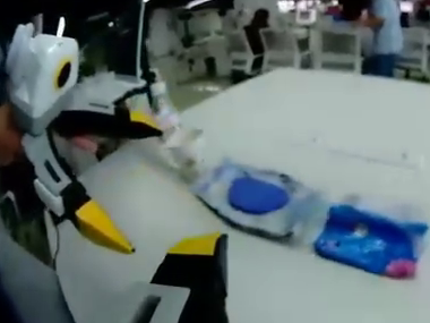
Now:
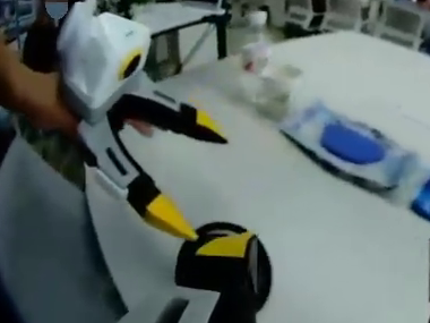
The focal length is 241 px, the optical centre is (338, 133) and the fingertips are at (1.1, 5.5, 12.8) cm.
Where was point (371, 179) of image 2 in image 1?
[269, 230]
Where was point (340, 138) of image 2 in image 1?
[245, 192]
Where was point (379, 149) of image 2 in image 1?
[284, 194]
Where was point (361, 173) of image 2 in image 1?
[260, 225]
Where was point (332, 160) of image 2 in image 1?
[233, 216]
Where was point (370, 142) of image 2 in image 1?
[276, 188]
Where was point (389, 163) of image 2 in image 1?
[291, 208]
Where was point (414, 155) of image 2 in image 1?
[319, 194]
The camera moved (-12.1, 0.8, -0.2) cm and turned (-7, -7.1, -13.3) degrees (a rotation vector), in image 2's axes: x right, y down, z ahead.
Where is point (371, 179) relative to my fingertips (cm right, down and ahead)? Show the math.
In image 1: (269, 230)
Lens distortion: too large to triangulate
Depth by eye ≈ 31.2 cm
Right of the camera ≈ 4.4 cm
Down from the camera ≈ 6.1 cm
From the fingertips = (right, down, depth) - fingertips = (4.4, 6.1, 31.2) - (1.1, 5.5, 12.8) = (3.3, 0.6, 18.4) cm
If I closed now, would that point be between the fingertips? no
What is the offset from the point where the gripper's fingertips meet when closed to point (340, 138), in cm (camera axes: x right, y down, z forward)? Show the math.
In image 1: (245, 192)
Lens distortion: too large to triangulate
Depth by eye ≈ 38.2 cm
Right of the camera ≈ 0.2 cm
Down from the camera ≈ 0.9 cm
From the fingertips = (right, down, depth) - fingertips = (0.2, 0.9, 38.2) - (1.1, 5.5, 12.8) = (-0.9, -4.6, 25.4) cm
If I closed now, would that point be between the fingertips? no
